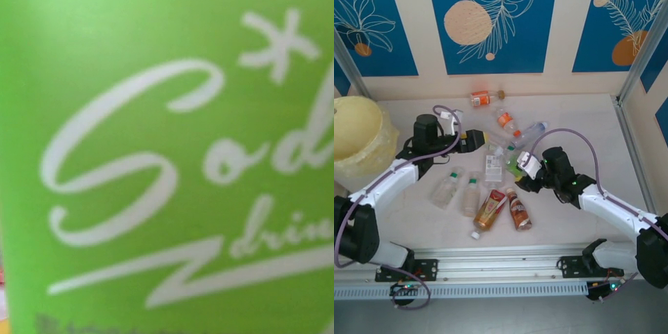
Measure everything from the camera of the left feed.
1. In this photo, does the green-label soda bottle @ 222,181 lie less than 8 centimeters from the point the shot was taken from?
yes
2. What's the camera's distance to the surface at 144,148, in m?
The depth is 0.050 meters.
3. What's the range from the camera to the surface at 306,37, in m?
Estimated at 0.047 meters.
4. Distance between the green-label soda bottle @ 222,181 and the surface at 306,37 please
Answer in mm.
21 millimeters
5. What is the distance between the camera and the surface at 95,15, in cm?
I'd estimate 4.9 centimeters.
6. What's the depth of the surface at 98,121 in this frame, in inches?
Somewhere near 2.0 inches.
